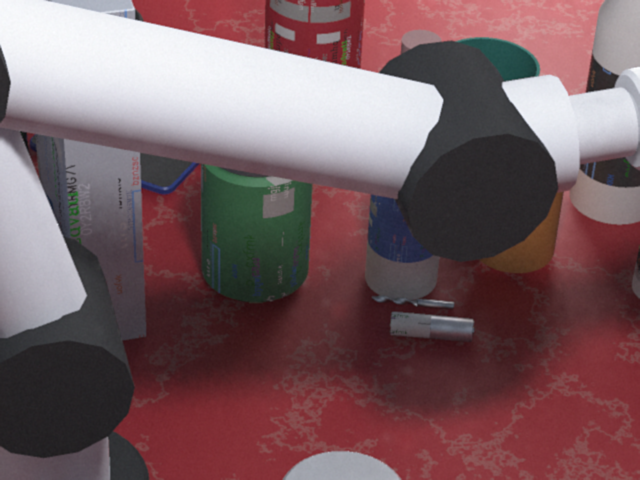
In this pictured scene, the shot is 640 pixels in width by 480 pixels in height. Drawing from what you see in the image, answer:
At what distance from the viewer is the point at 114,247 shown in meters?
1.292

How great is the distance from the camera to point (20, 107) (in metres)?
0.947

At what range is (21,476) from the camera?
1133mm

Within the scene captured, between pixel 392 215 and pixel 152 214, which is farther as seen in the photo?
pixel 152 214

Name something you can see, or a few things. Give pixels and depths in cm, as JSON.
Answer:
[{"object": "jar", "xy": [254, 233], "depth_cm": 134.1}]

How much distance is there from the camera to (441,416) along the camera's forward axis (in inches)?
51.19

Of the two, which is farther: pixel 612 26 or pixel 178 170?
pixel 178 170

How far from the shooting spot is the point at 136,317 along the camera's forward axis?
4.400ft

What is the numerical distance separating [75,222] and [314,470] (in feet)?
1.057

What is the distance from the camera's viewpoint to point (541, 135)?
42.40 inches

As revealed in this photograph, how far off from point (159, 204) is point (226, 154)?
488 millimetres

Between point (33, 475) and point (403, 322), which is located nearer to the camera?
point (33, 475)

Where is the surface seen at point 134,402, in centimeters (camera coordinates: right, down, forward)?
(-14.0, 12.3, 130.0)

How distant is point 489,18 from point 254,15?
0.786 ft

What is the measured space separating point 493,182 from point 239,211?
1.046 feet

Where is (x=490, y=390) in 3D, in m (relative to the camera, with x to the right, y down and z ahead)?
(0.132, 0.116, 1.324)

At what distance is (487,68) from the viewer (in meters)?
1.108

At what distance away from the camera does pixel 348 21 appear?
1.493m
